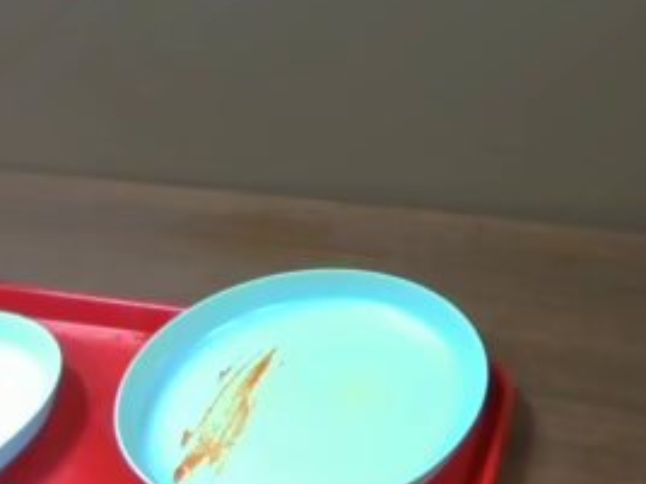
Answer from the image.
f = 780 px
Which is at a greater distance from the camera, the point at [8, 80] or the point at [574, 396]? The point at [8, 80].
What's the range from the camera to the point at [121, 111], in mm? 744 millimeters.
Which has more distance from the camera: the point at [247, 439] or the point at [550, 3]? The point at [550, 3].
